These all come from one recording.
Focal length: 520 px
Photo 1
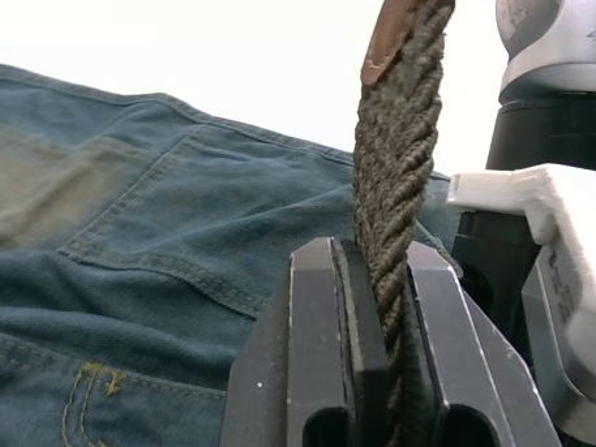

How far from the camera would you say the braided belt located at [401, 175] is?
Approximately 7.3 cm
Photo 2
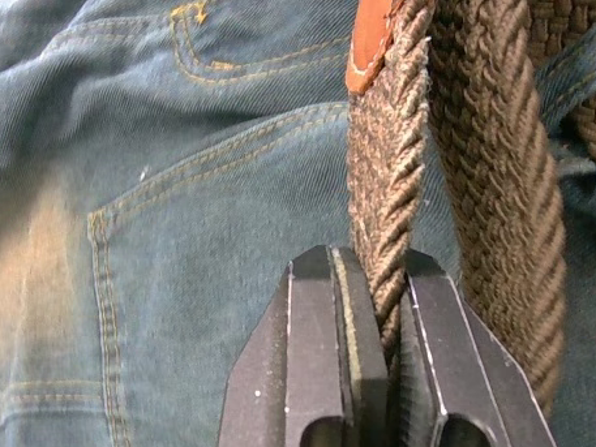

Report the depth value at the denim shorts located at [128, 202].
Approximately 24.7 cm
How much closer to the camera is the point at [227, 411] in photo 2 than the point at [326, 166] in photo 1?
30.9 cm
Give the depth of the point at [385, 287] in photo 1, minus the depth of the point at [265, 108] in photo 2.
-13.8 cm
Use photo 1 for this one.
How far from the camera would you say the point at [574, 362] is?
Approximately 8.0 cm
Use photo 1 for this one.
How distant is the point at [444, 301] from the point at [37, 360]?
Approximately 20.8 cm
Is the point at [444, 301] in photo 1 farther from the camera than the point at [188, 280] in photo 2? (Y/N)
N
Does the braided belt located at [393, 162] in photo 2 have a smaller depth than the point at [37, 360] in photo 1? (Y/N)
Y
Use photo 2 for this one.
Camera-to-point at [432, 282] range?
Approximately 7.3 cm
